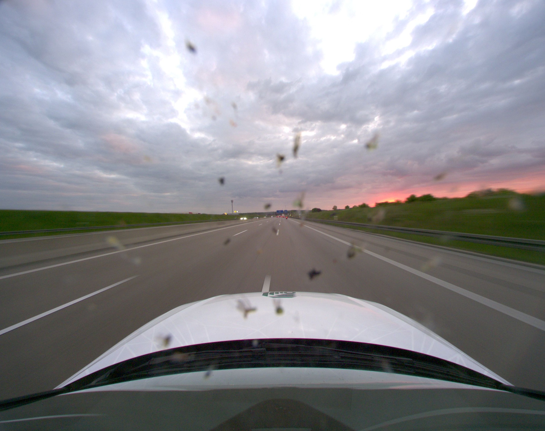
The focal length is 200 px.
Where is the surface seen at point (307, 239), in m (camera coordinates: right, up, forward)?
(1.89, -1.51, 12.49)

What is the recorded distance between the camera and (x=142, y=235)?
42.6ft

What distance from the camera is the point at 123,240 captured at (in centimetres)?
1137

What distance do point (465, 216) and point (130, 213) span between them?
55.1 m

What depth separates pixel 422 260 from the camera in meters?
6.50

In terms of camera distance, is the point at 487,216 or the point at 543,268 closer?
the point at 543,268

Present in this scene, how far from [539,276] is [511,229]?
5.87 metres

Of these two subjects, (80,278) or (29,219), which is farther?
(29,219)

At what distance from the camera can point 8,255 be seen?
6582 millimetres

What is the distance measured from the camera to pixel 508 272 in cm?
500

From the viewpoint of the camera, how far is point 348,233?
1543cm

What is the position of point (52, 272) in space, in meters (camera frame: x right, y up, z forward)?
(-6.44, -1.64, 5.87)

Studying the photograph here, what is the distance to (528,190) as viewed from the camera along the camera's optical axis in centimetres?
996

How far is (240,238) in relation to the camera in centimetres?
1341

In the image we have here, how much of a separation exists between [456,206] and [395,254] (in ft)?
31.3

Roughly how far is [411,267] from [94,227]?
37804 mm

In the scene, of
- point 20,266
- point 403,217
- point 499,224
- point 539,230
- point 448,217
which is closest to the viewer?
point 20,266

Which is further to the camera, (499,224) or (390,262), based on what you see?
(499,224)

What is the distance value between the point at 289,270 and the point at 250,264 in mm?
1382

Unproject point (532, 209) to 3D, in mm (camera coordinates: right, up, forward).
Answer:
(11218, 212, 8919)

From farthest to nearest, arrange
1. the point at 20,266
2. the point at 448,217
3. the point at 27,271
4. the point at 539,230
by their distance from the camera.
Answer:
the point at 448,217
the point at 539,230
the point at 20,266
the point at 27,271

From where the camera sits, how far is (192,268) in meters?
6.03

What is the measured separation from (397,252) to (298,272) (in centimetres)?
455
